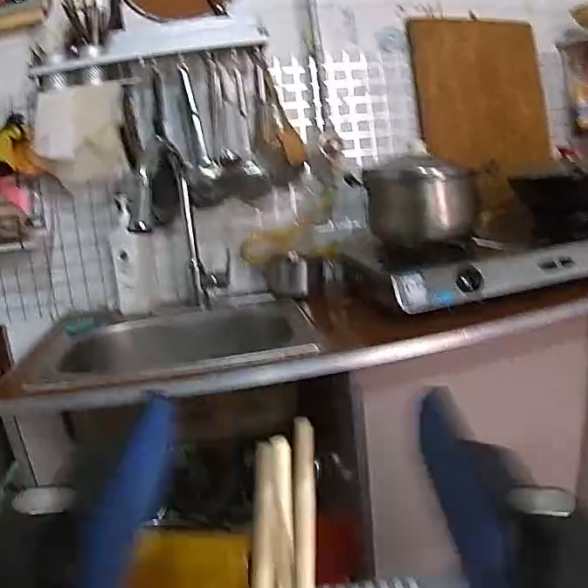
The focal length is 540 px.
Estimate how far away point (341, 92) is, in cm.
136.5
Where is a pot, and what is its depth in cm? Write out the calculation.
Location: (419, 197)
Edge pixels: (367, 208), (476, 192)
Span in pixels = sqrt((476 - 367)^2 + (208 - 192)^2) = 110 px
Actual span: about 22.9 cm
Depth = focal length * actual span / span in pixels = 540 * 22.9 / 110 = 112.4 cm
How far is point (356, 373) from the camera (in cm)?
87.4
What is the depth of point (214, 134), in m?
1.275
